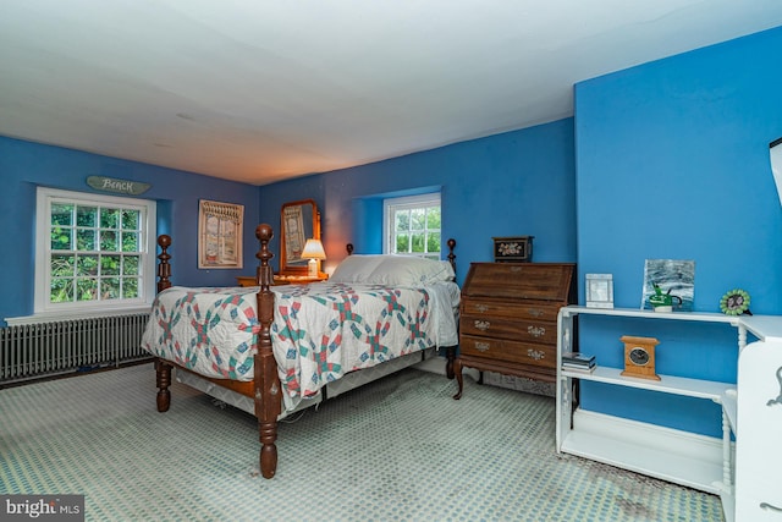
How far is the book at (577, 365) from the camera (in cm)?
212.5
